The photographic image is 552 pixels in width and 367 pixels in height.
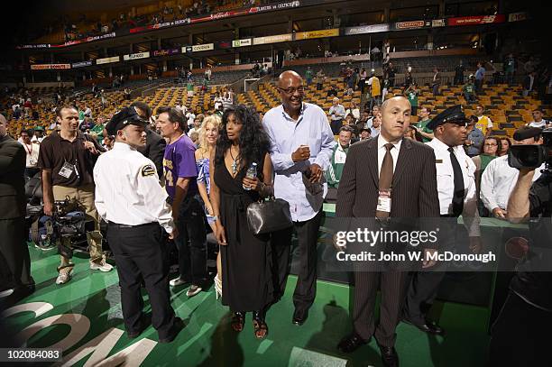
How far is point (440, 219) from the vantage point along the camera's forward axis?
6.69 feet

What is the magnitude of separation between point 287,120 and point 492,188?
2.31m

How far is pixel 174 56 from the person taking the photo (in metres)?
28.2

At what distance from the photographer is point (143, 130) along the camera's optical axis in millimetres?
2166

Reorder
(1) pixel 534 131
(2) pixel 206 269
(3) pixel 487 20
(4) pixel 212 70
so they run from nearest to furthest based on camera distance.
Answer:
1. (1) pixel 534 131
2. (2) pixel 206 269
3. (3) pixel 487 20
4. (4) pixel 212 70

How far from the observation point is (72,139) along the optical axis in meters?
3.20

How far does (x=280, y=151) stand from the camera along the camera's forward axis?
2.30 metres

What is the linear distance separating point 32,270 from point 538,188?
4677 millimetres

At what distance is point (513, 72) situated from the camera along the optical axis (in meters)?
13.4

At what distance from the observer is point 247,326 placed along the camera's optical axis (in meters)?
2.35

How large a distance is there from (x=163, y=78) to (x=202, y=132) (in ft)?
92.3

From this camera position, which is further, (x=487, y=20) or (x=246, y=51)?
(x=246, y=51)

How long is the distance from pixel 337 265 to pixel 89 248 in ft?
9.16

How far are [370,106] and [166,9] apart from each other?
2699 centimetres

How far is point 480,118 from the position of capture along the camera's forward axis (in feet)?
25.4

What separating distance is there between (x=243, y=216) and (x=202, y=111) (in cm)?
1537

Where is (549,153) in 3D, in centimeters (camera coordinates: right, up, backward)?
(115, 13, -124)

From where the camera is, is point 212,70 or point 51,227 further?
point 212,70

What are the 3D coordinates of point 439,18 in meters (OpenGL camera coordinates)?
(10.92, 11.01, -19.61)

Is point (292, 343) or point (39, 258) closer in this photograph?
point (292, 343)

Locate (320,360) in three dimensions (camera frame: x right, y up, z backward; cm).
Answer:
(31, -121, -201)

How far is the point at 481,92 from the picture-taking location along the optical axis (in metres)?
12.8

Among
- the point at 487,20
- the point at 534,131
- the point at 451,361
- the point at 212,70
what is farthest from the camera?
the point at 212,70
